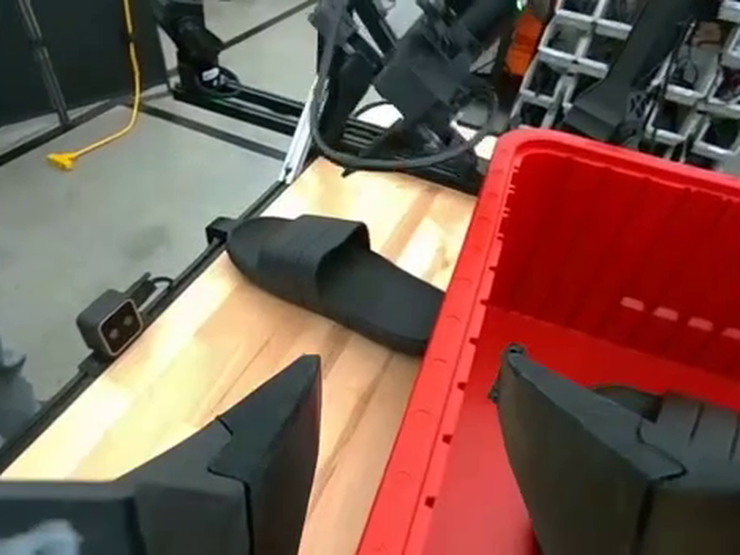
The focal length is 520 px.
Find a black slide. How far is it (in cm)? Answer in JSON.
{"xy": [304, 255], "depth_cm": 51.1}
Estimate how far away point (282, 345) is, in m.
0.518
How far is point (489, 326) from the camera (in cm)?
55.0
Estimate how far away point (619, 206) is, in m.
0.452
